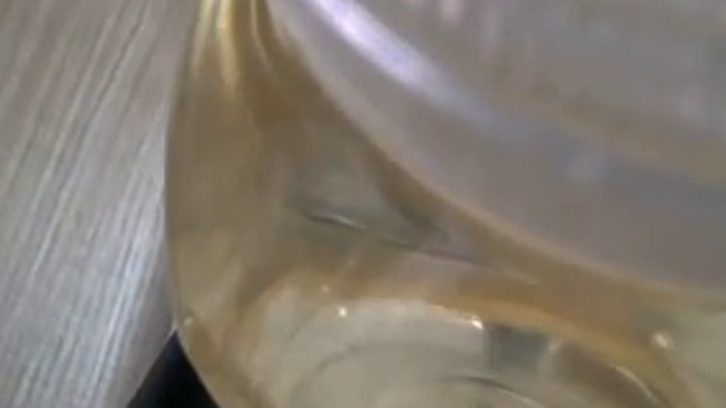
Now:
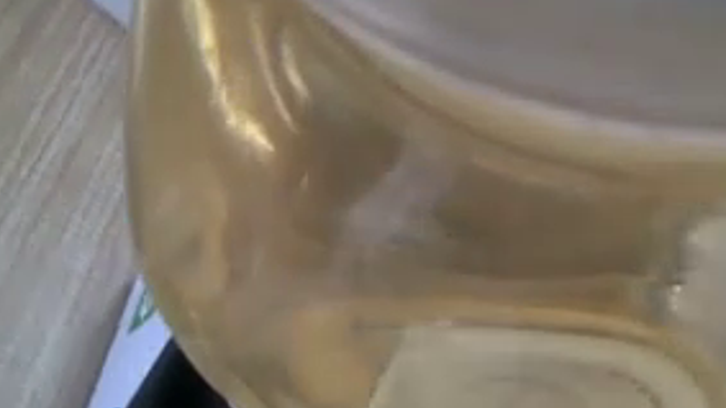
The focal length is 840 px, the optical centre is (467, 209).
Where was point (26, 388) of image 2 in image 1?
[118, 293]
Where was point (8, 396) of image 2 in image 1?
[102, 300]
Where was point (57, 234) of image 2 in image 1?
[136, 144]
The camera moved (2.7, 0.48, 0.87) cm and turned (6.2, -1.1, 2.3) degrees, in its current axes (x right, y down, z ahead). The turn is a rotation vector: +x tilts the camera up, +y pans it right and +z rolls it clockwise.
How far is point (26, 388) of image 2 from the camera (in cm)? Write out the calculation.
Match in image 1: (118, 293)
Lens distortion: small
With the camera's turn undone = (118, 293) rotated by (-6.2, 1.1, -2.3) degrees = (136, 399)
Disparity in x = 136 - 26 = 110 px
Pixels from centre = 136 - 467 = -331 px
Depth = (focal length * move right - pixels from centre * move ahead) / disparity = (840 * 2.7 - (-331) * 0.87) / 110 = (2268 - (-287.97)) / 110 = 2555.97 / 110 = 23.2 cm
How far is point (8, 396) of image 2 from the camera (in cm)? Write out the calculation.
Match in image 1: (102, 300)
Lens distortion: small
With the camera's turn undone = (102, 300) rotated by (-6.2, 1.1, -2.3) degrees = (120, 407)
Disparity in x = 120 - 8 = 112 px
Pixels from centre = 120 - 467 = -347 px
Depth = (focal length * move right - pixels from centre * move ahead) / disparity = (840 * 2.7 - (-347) * 0.87) / 112 = (2268 - (-301.89)) / 112 = 2569.89 / 112 = 22.9 cm
